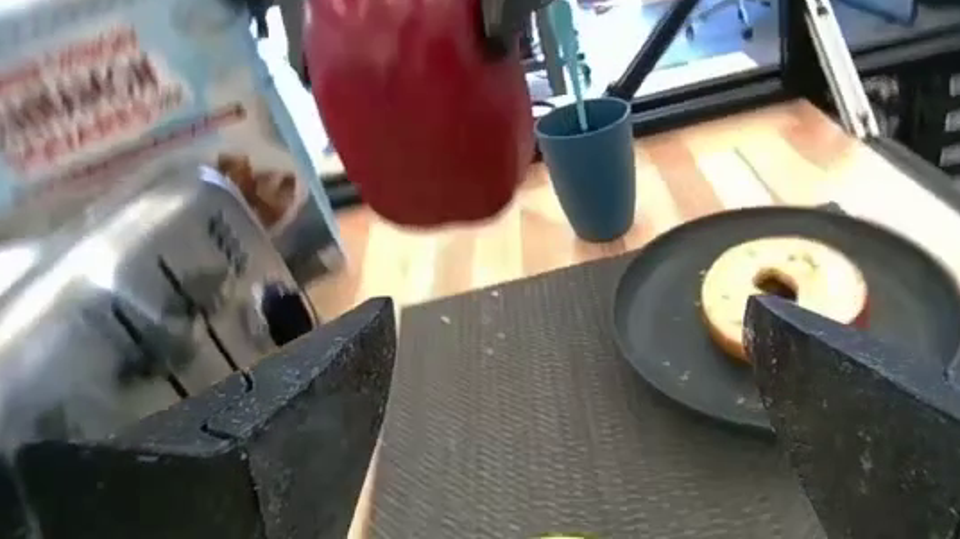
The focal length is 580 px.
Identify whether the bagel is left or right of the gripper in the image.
Right
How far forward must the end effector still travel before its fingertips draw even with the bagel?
Approx. 24.0 centimeters
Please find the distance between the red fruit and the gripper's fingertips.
Approx. 7.7 centimeters
